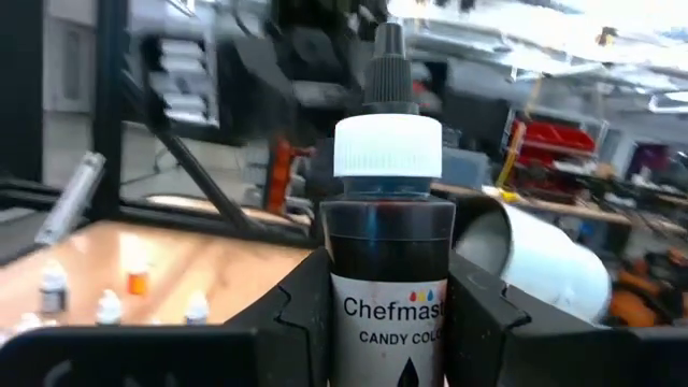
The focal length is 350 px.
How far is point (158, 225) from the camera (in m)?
0.579
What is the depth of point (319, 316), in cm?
6.9
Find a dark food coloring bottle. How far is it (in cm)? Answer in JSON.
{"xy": [388, 224], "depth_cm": 7.7}
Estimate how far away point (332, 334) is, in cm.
8.4
